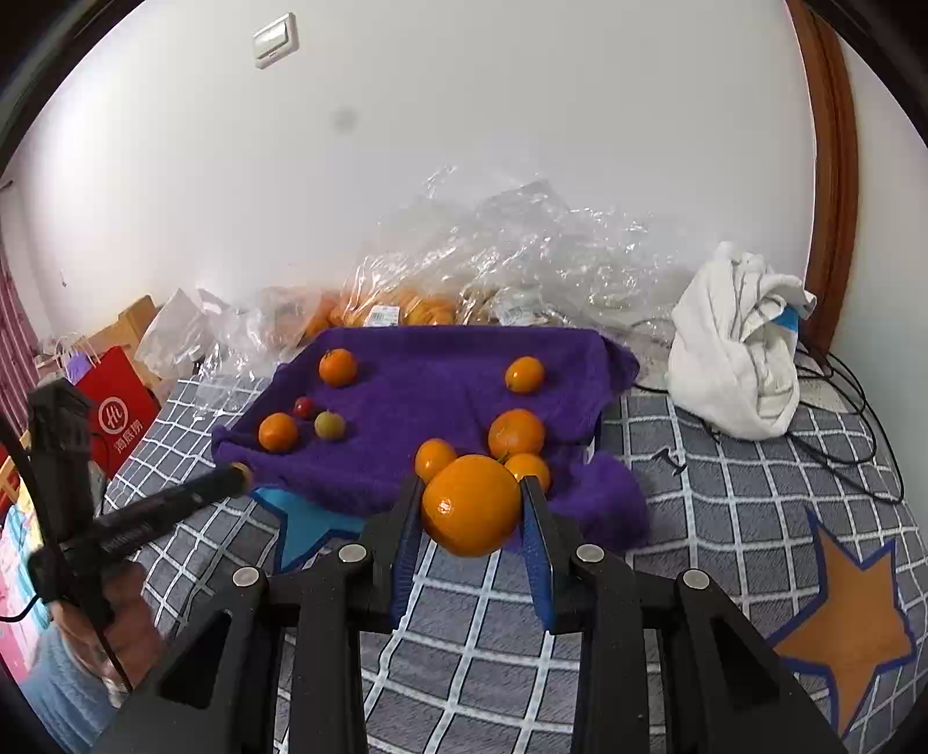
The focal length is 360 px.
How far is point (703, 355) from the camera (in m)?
0.246
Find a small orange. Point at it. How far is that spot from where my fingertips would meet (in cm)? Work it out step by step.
Where the fingertips would meet: at (474, 493), depth ≈ 12.9 cm
Small orange: at (336, 368), depth ≈ 36.0 cm
Forward = object depth - fingertip depth = 36.0 - 12.9 = 23.1 cm
Right of the fingertips ≈ -14.4 cm
Down from the fingertips ≈ -6.5 cm
Total distance = √(forward² + right² + down²) = √(23.1² + (-14.4)² + (-6.5)²) = 28.0 cm
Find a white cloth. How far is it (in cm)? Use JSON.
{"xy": [729, 368], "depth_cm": 21.8}
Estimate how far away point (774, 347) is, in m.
0.241
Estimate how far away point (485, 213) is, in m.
0.420
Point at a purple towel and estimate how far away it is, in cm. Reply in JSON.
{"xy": [423, 383], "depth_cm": 35.7}
